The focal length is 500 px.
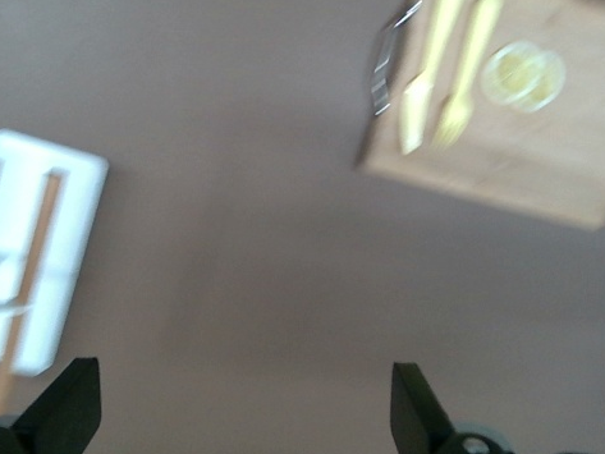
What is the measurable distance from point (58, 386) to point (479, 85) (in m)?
0.517

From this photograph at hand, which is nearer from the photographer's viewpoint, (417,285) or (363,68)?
(363,68)

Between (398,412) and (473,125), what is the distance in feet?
1.523

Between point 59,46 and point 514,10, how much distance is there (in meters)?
0.460

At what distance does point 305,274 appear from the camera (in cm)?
56.6

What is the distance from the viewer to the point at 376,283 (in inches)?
23.30

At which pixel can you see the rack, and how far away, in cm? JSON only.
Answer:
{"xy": [44, 235], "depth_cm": 38.7}

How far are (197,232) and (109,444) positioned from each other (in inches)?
10.74

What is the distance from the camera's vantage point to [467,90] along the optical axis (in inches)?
20.99

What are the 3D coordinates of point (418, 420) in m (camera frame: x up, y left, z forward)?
(-0.046, -0.028, 0.123)

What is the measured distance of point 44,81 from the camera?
0.441 m

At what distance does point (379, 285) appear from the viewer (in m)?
0.594

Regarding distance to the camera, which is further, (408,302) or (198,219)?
(408,302)

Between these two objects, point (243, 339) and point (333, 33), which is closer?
point (333, 33)

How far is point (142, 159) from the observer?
1.589ft

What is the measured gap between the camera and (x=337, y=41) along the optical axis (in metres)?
0.497

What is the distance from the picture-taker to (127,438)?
57.2 centimetres

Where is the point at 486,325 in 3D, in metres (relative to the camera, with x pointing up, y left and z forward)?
(-0.125, -0.234, 0.649)
